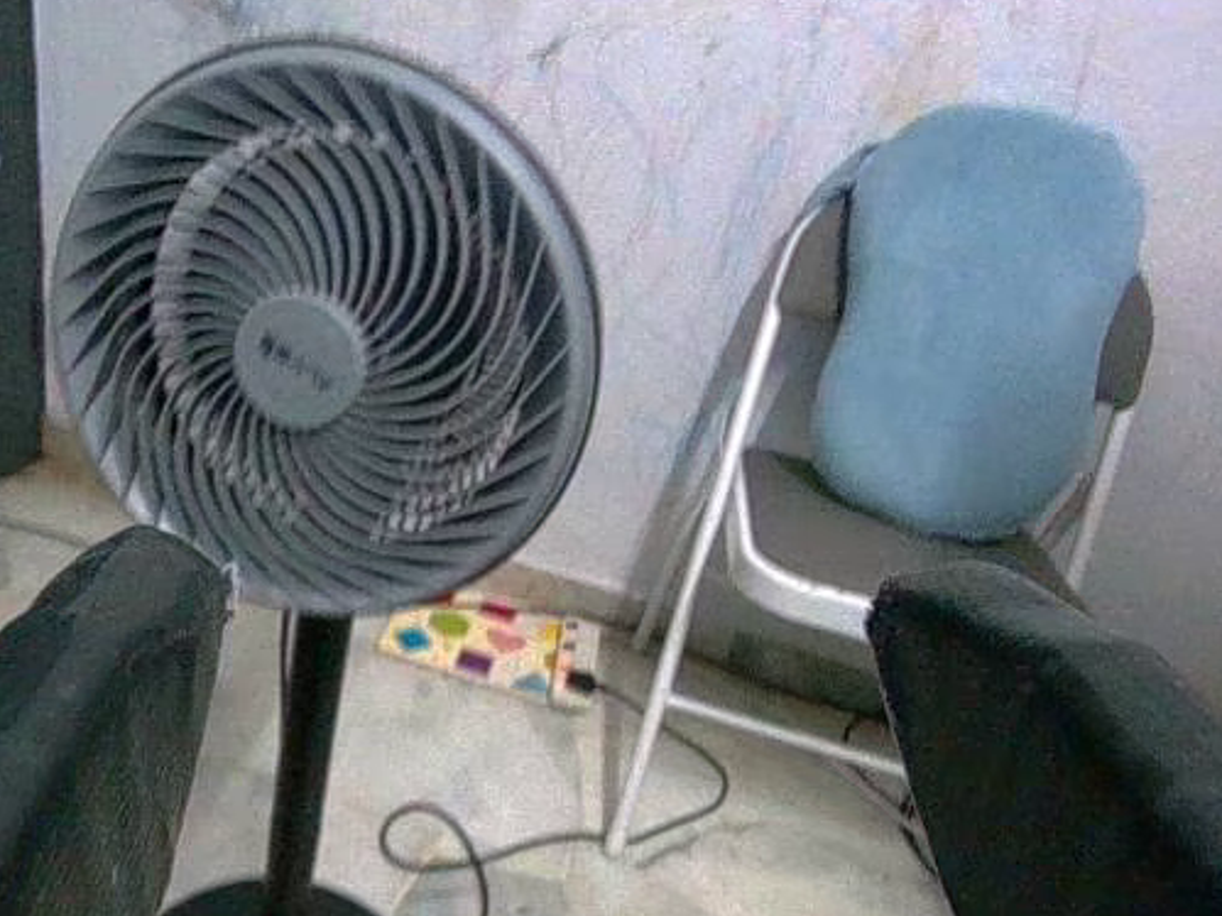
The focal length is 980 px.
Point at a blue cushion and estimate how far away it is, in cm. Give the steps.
Pixel: (993, 219)
Edges: (941, 535), (1014, 110)
Span in the image = sqrt((1014 - 941)**2 + (535 - 110)**2) = 431 px
Actual span ~ 43.7 cm
Distance = focal length * actual span / span in the image = 980 * 43.7 / 431 = 99.4 cm
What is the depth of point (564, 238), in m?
0.412
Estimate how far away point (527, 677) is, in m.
1.267
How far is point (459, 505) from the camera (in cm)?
46.2
